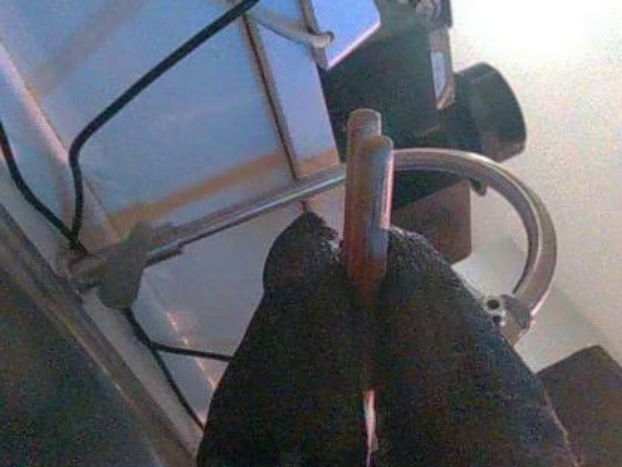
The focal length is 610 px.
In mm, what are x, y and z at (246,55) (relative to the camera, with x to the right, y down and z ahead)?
(-47, -128, 428)

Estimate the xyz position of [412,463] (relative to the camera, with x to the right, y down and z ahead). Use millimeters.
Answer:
(10, 23, 62)

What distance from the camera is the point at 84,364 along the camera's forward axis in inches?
18.18

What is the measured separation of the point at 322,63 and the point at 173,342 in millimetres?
328

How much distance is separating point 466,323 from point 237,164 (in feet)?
1.415

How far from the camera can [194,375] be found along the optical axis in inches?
25.69

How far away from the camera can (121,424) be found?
0.509 meters

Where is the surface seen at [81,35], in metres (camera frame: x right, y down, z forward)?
(-0.152, -0.131, 0.388)

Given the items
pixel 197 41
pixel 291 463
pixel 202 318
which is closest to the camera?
pixel 291 463

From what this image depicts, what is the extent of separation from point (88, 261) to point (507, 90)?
587mm

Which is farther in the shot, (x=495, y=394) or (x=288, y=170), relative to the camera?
(x=288, y=170)

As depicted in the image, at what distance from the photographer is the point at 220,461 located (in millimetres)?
63

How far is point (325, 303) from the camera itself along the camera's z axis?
0.246 ft

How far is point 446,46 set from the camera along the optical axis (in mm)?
678

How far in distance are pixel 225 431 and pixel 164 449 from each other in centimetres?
52.6

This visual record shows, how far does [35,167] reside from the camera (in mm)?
424

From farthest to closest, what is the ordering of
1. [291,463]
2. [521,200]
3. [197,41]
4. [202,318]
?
1. [202,318]
2. [521,200]
3. [197,41]
4. [291,463]

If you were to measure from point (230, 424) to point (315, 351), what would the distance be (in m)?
0.012

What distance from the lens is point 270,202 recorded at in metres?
0.460

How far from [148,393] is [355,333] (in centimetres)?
51.5

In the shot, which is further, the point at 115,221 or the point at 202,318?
the point at 202,318

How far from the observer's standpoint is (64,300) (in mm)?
431
